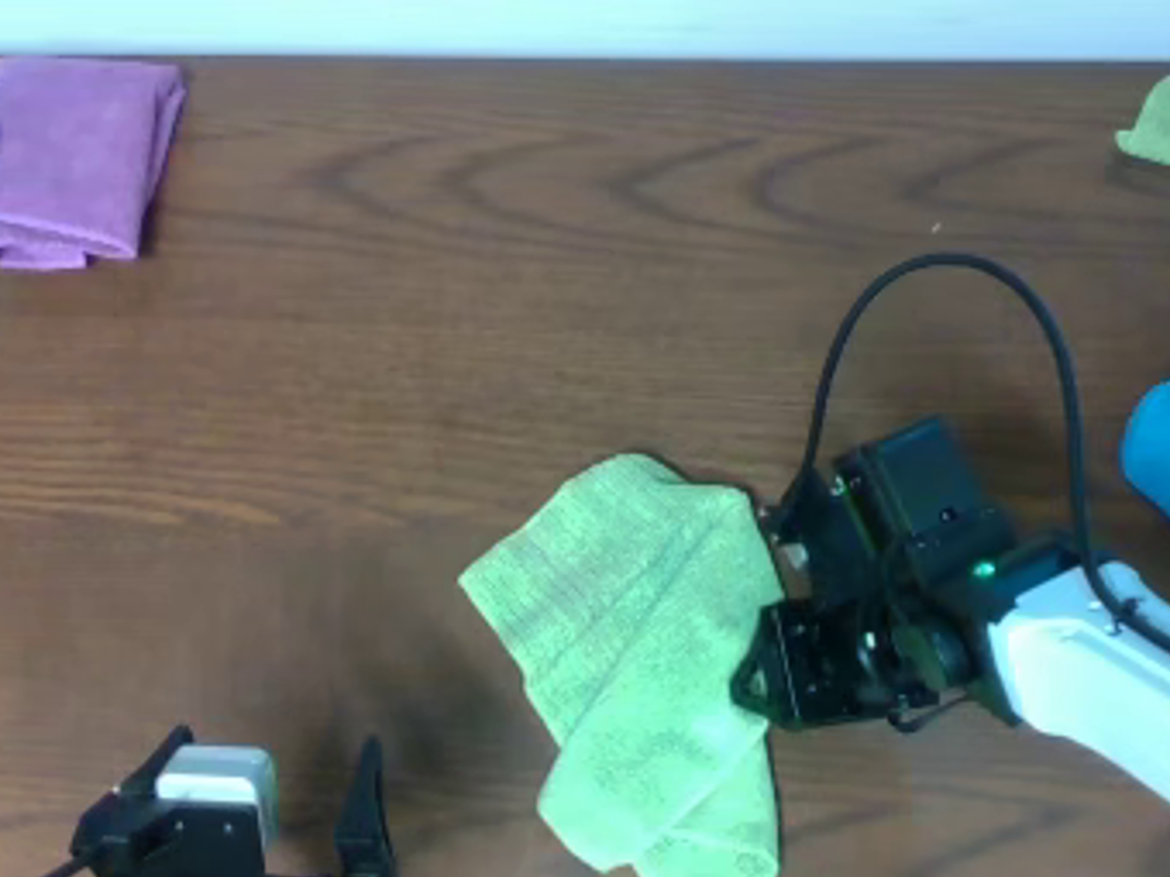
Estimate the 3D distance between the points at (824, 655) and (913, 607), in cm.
7.0
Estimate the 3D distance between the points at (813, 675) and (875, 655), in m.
0.040
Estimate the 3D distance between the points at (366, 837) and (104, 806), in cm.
12.0
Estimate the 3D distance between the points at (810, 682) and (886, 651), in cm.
4.7
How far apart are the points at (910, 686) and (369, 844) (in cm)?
27.1
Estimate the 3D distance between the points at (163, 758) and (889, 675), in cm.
35.0
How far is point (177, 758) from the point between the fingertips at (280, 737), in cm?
5.0
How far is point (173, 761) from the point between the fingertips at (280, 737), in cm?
5.0
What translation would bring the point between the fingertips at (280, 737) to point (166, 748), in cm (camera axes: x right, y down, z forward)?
-4.8, 0.3, -2.2
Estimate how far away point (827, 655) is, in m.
0.805
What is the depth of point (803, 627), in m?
0.807
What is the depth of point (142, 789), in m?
0.720
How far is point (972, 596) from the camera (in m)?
0.660
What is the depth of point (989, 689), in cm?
67.0
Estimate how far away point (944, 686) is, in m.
0.684
